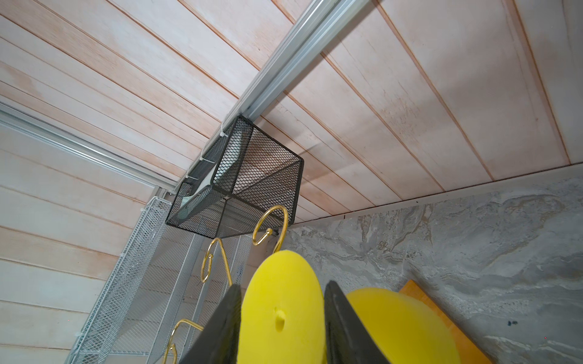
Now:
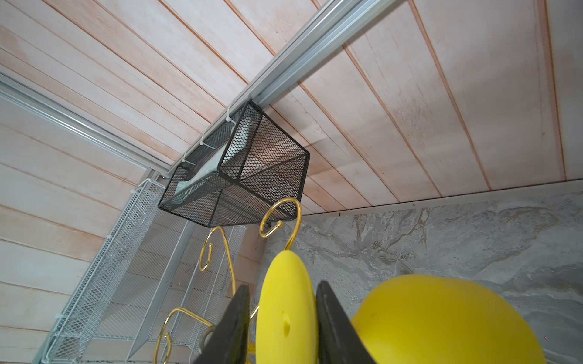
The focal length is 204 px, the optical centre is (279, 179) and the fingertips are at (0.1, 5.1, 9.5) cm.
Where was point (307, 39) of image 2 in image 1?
[286, 51]
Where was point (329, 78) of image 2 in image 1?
[314, 86]
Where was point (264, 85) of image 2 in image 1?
[252, 99]
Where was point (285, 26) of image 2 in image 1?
[267, 43]
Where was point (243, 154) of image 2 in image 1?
[236, 166]
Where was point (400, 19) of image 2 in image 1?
[373, 25]
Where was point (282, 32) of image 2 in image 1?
[264, 48]
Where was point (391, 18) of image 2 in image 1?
[364, 25]
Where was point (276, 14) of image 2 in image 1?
[256, 33]
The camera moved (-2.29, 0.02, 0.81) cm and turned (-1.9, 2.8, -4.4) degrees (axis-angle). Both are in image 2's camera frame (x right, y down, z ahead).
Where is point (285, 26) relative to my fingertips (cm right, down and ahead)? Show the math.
In image 1: (267, 43)
Lens distortion: small, but non-square pixels can throw off triangulation
Depth: about 24.3 cm
Right of the camera: about 0.8 cm
Down from the camera: about -17.1 cm
From the fingertips = (right, down, depth) - fingertips = (0.8, -17.1, 24.3) - (0.1, 5.1, 9.5) = (0.7, -22.2, 14.8) cm
Between the fingers? no
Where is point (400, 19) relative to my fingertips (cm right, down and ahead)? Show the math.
In image 1: (373, 25)
Lens distortion: small
With the camera's turn undone = (373, 25) rotated by (1.9, -2.8, 4.4) degrees = (375, 25)
Disparity in x = 375 - 400 = -25 px
Pixels from centre = 375 - 279 = 96 px
Depth = (focal length * move right - pixels from centre * move ahead) / disparity = (204 * (-2.29) - 96 * 0.81) / (-25) = (-467.16 - 77.76) / (-25) = -544.92 / (-25) = 21.8 cm
Right of the camera: about 13.0 cm
Down from the camera: about -16.0 cm
From the fingertips = (right, down, depth) - fingertips = (13.0, -16.0, 21.8) - (0.1, 5.1, 9.5) = (12.9, -21.1, 12.3) cm
Between the fingers? no
